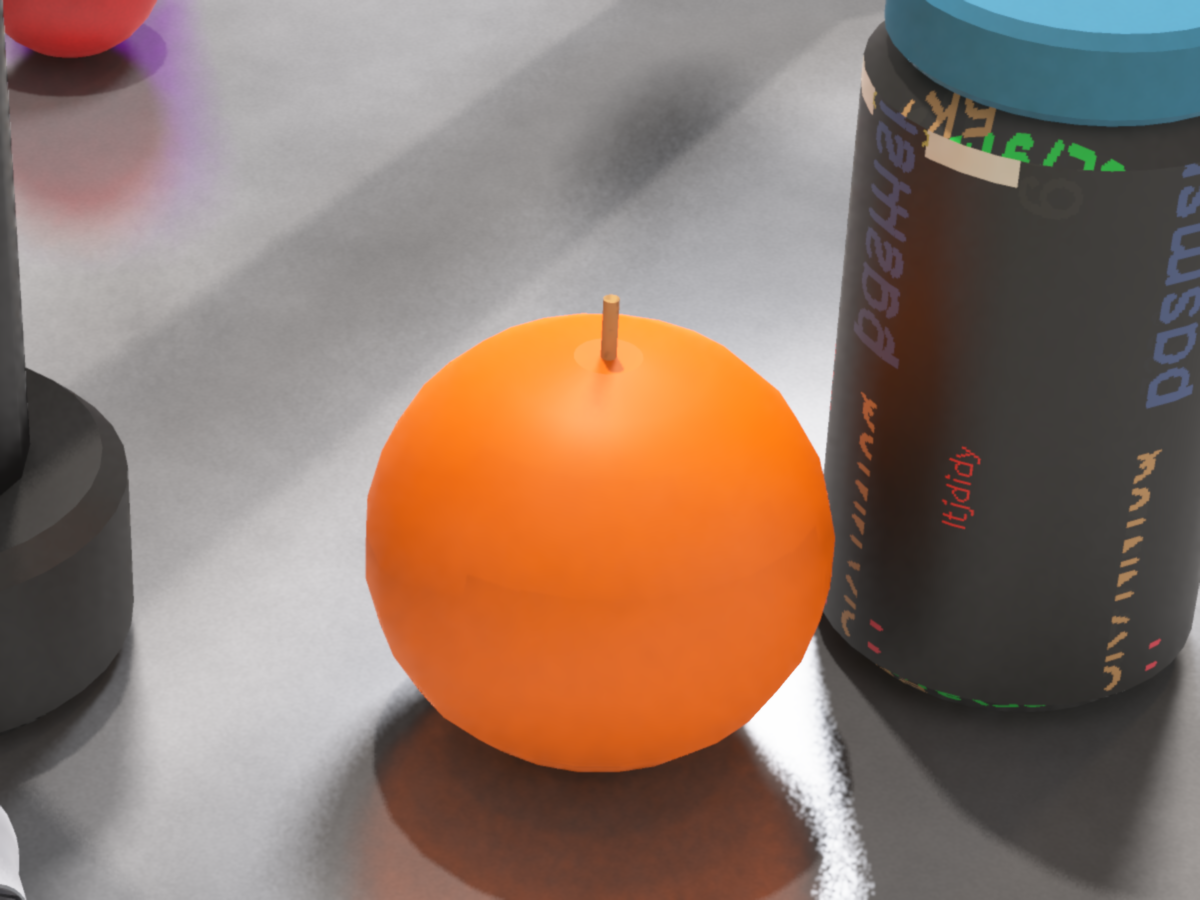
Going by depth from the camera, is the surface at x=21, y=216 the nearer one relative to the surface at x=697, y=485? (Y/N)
N.
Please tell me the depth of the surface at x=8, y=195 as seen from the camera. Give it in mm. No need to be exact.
Approximately 499mm.
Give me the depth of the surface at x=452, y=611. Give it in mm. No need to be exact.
Approximately 487mm.
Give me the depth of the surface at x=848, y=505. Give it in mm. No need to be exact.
Approximately 532mm.
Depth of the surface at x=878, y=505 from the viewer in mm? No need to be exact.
Approximately 524mm.
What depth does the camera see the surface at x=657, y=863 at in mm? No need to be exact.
Approximately 502mm.
